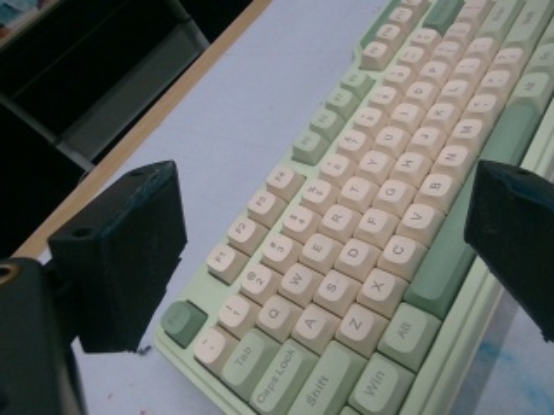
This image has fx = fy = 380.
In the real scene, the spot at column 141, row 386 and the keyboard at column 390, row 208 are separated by 17.9 centimetres, point to point.
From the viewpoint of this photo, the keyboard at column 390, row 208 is 18.1 centimetres away.
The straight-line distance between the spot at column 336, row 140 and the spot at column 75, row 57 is 158.0 centimetres.
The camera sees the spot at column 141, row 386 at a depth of 22.9 centimetres.
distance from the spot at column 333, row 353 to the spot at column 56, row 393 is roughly 12.2 centimetres
